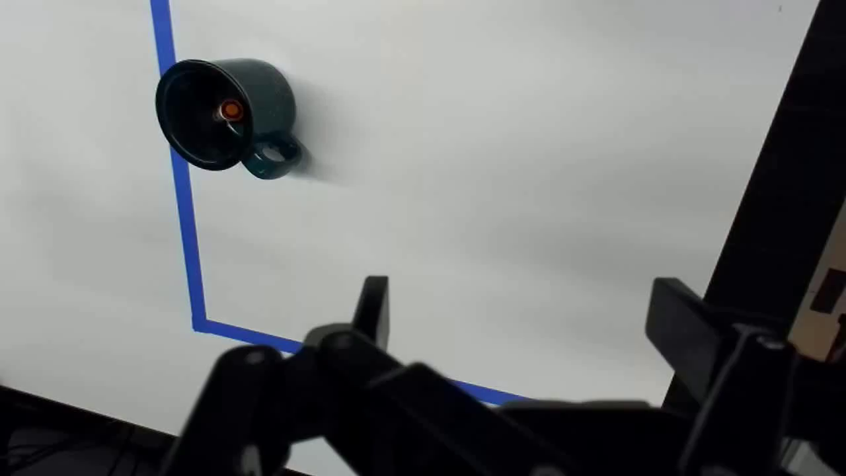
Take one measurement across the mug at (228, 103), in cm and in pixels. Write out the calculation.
True span ≈ 10.1 cm
Edge pixels: (228, 59), (228, 167)
Span in the image = 167 - 59 = 108 px
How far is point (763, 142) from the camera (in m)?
0.438
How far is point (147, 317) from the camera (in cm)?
73.0
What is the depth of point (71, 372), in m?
0.839
